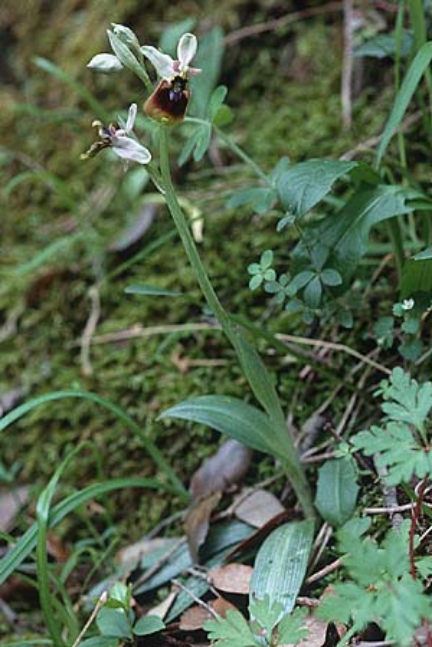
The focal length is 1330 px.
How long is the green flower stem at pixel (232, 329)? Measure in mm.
149 millimetres.

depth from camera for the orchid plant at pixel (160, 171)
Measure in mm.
451 millimetres.

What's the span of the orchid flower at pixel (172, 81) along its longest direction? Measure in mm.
29 millimetres.

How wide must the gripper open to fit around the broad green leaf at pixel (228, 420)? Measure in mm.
13 millimetres.

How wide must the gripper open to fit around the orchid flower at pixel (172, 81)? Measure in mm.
18 millimetres.

